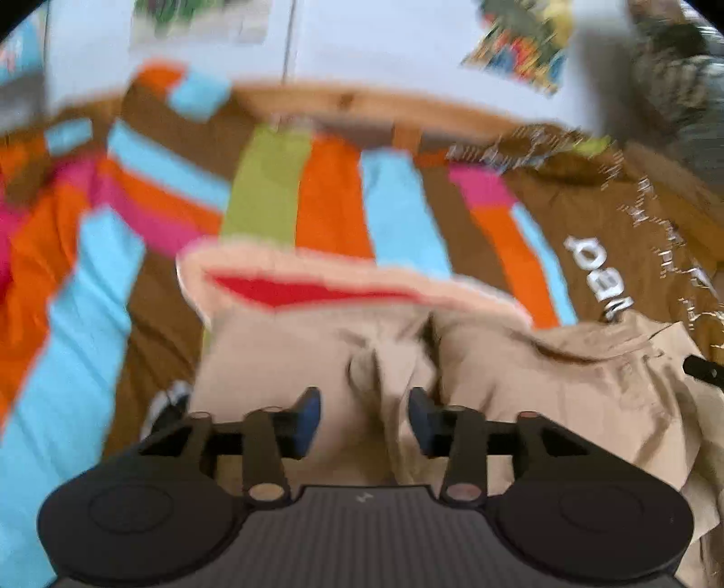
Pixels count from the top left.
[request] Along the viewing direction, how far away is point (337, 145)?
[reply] approx. 44.3 cm
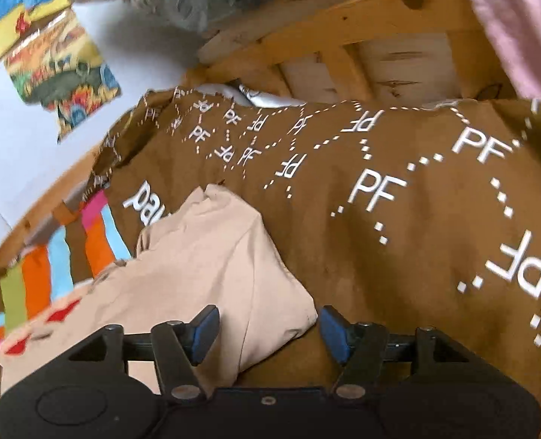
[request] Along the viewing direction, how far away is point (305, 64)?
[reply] approx. 41.0 cm
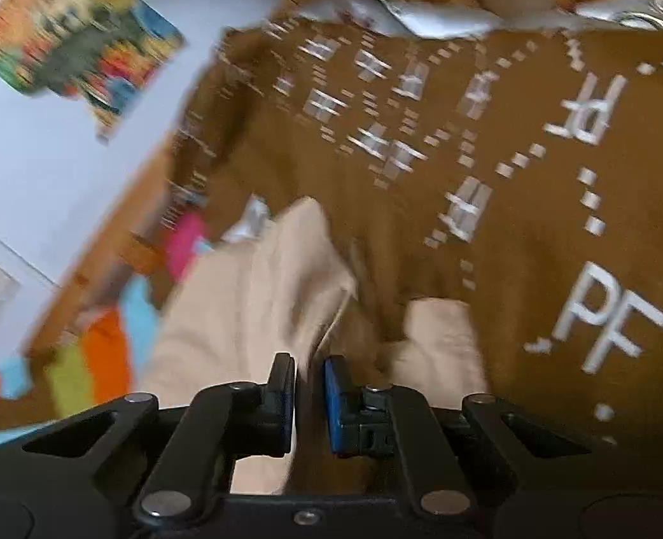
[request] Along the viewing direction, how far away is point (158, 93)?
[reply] approx. 73.8 cm
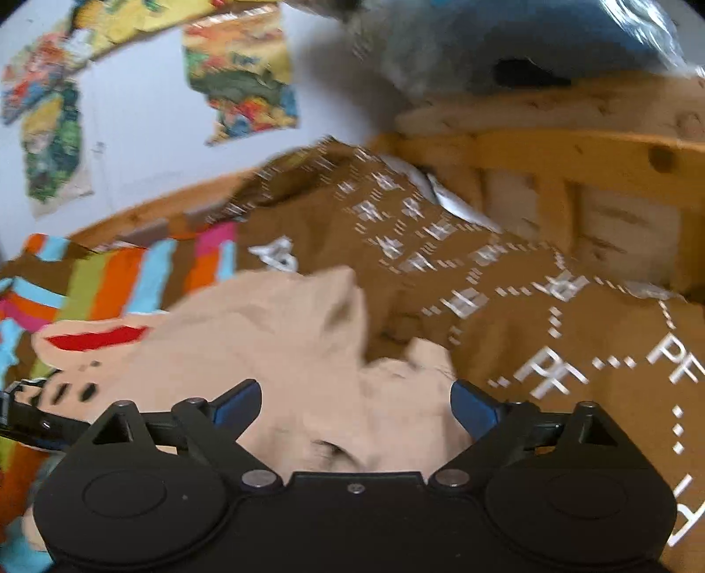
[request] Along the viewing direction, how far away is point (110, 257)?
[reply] approx. 57.8 cm
